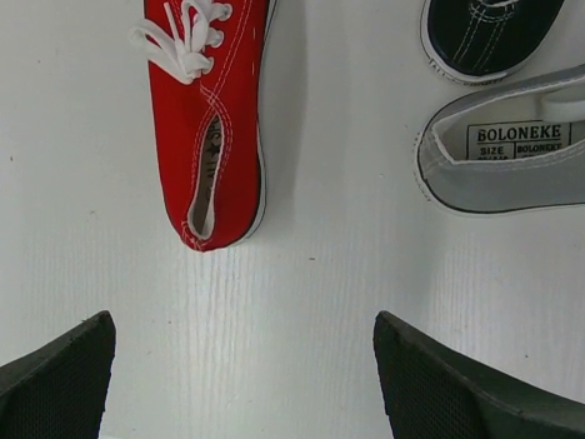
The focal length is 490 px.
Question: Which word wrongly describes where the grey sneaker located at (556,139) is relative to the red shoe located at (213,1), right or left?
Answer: left

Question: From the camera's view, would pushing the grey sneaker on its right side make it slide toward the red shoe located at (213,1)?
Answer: yes

